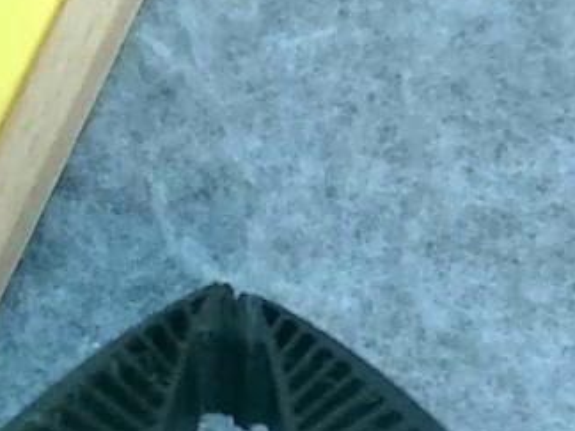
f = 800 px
### What's the depth of the surface at (494, 369) in this frame?
(A) 13.6 cm (B) 7.2 cm
A

### Depth reading at the surface at (15, 128)?
(A) 7.2 cm (B) 13.1 cm
B

### If I'm looking through this camera, how far away is the surface at (430, 36)?
(A) 14.1 cm (B) 5.2 cm (C) 8.6 cm
A

### Guess how far the surface at (281, 236) is from the lens.
(A) 24.2 cm (B) 7.9 cm (C) 13.8 cm
C

